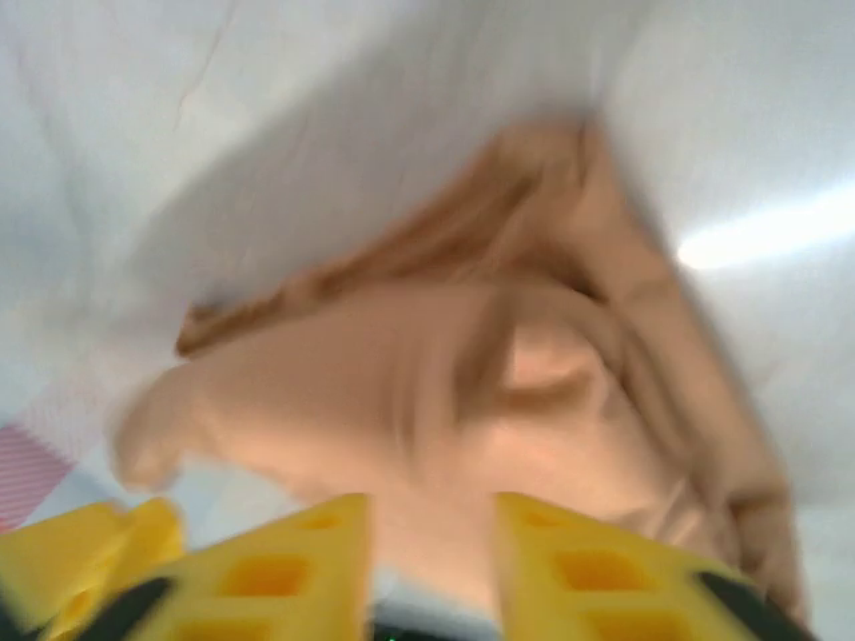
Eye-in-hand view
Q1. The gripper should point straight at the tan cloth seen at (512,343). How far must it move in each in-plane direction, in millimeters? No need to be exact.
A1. Right 21 millimeters and up 10 millimeters

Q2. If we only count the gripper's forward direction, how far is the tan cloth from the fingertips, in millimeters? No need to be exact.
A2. 48 millimeters

